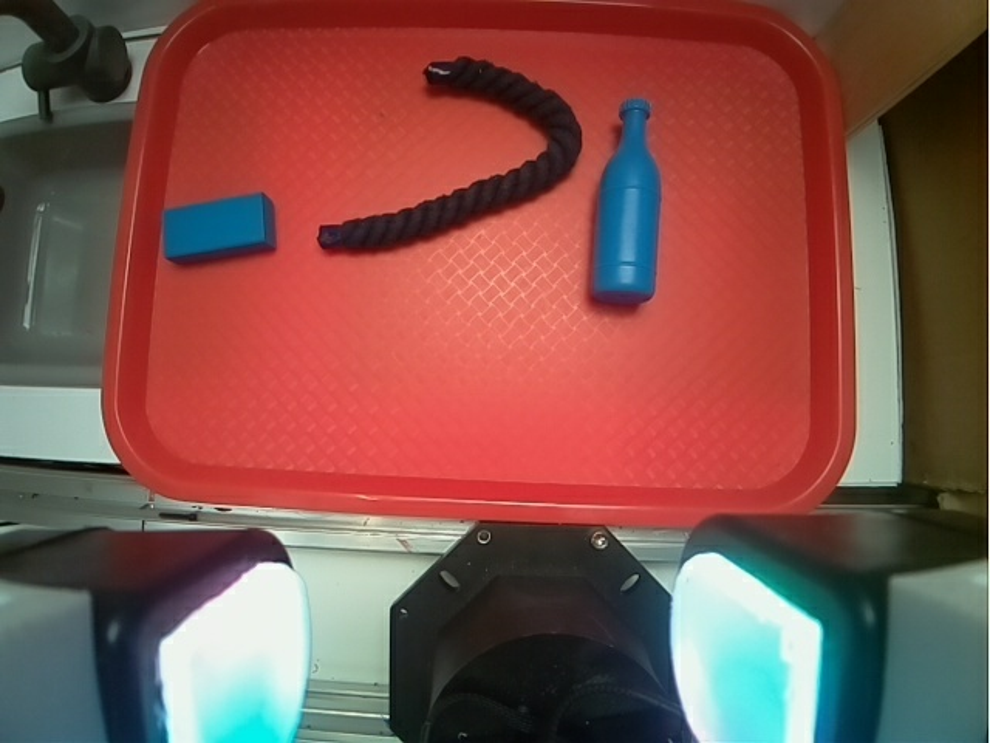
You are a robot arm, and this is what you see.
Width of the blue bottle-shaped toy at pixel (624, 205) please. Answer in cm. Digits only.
3.2
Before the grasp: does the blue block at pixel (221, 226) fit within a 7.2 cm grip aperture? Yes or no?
yes
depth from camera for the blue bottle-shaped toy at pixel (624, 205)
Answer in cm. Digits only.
26.5
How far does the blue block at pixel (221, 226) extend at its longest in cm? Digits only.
6.6
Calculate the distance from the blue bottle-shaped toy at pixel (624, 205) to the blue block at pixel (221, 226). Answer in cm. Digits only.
22.0
